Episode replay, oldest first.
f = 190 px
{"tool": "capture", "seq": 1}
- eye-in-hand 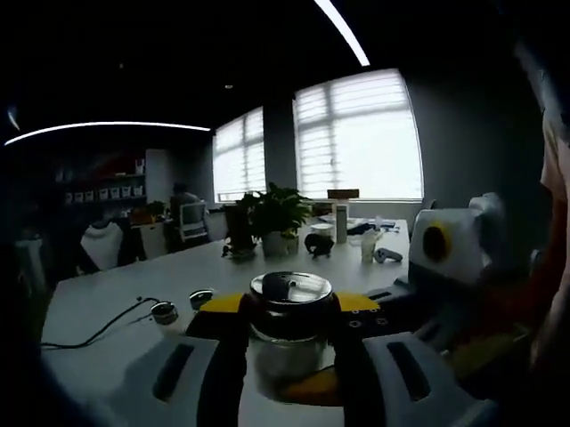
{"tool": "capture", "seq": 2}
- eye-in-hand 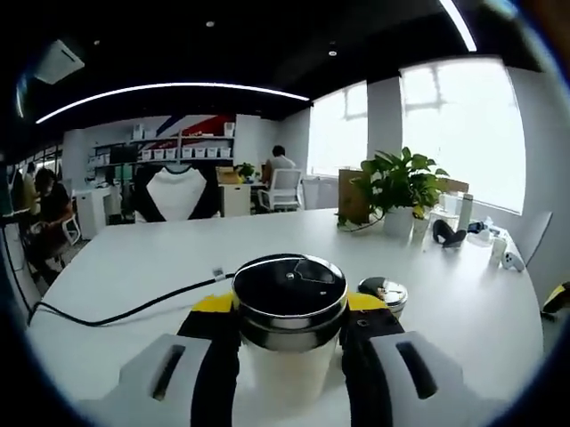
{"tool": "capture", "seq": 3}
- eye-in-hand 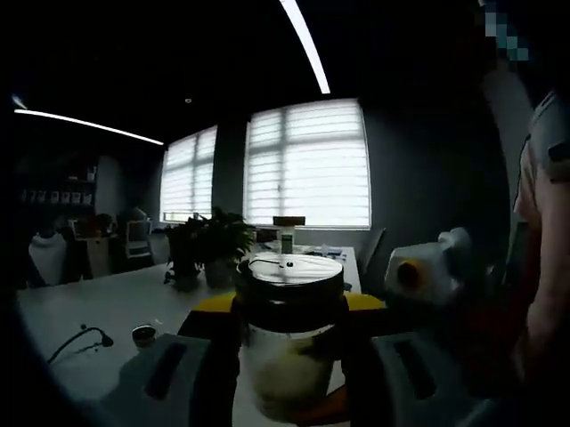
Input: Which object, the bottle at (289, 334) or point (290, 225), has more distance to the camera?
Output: point (290, 225)
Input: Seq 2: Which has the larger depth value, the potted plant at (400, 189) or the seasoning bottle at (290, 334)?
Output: potted plant
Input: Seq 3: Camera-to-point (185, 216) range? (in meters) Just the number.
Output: 3.16
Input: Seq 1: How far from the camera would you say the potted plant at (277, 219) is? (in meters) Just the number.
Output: 0.92
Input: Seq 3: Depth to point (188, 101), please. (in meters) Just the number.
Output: 1.90
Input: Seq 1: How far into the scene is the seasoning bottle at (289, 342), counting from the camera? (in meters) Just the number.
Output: 0.08
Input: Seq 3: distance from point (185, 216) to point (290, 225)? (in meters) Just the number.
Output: 2.41
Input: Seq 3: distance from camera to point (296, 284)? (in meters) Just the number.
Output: 0.08
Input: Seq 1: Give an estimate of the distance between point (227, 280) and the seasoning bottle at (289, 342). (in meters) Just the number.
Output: 0.66
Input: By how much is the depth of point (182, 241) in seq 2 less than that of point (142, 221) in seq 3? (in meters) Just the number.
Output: 1.44
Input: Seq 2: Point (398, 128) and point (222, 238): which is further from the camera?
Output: point (398, 128)
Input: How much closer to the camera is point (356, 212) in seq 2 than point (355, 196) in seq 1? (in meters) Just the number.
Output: 0.89
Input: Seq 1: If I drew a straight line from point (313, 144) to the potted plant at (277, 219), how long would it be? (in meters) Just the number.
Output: 1.94
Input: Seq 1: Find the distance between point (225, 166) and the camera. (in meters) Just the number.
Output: 3.78
